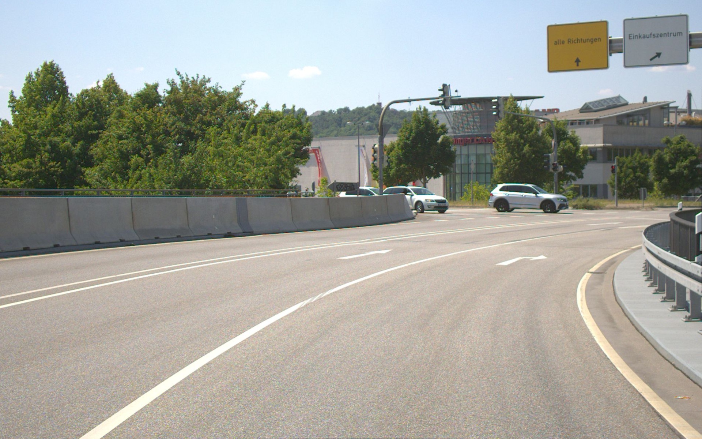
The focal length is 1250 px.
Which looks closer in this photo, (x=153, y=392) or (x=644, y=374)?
(x=153, y=392)

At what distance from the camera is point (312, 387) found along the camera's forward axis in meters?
10.2

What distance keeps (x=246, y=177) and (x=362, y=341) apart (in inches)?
1542

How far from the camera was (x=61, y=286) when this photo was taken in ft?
62.9

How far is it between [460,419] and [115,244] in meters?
22.6

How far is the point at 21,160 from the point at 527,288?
168 feet

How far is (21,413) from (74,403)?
457 mm

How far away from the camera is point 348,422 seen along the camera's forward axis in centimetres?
868

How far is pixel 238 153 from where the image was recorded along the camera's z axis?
52.4m

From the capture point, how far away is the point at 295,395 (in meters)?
9.70

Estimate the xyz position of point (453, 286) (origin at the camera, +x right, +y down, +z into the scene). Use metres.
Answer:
(1.76, 1.19, 20.88)

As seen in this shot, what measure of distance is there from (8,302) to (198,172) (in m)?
30.4

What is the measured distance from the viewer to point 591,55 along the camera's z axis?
52373 millimetres

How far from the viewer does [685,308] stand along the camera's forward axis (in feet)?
53.8

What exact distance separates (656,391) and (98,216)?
2167 cm

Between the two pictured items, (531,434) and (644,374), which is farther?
(644,374)

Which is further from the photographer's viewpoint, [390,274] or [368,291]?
[390,274]

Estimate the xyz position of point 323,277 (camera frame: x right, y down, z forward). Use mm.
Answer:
(-460, 1112, 22340)

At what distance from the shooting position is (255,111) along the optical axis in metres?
59.7

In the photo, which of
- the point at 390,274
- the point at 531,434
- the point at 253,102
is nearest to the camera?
the point at 531,434

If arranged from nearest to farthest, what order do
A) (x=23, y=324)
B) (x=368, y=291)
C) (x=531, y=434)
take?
(x=531, y=434)
(x=23, y=324)
(x=368, y=291)

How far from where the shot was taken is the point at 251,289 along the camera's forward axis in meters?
19.5

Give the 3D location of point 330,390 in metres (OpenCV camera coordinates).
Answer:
(-0.14, 1.38, 9.99)
